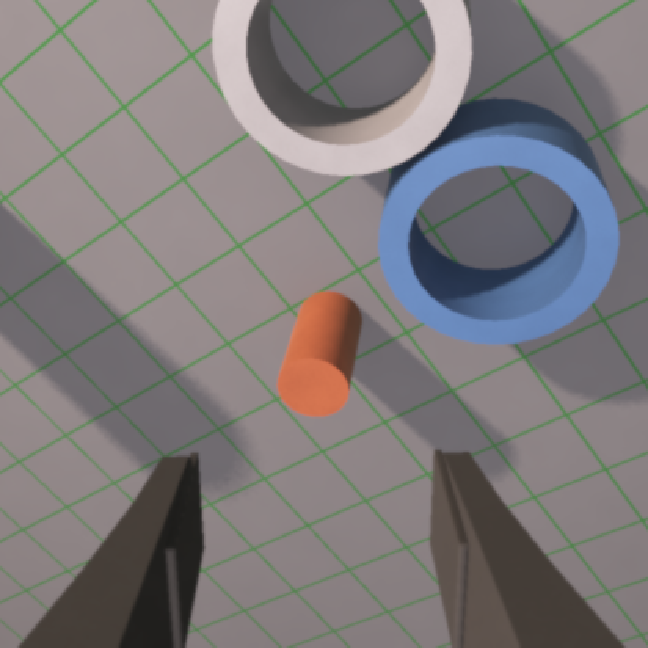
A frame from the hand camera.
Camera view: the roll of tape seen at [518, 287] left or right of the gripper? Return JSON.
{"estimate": "right"}
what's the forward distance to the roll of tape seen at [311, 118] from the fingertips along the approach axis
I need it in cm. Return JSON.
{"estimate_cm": 28.0}
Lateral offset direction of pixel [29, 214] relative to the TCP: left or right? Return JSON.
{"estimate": "left"}
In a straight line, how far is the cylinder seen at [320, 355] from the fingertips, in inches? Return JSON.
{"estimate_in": 11.3}
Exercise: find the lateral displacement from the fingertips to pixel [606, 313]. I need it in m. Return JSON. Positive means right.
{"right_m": 0.149}
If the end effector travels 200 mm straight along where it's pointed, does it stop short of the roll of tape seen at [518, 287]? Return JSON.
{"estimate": true}
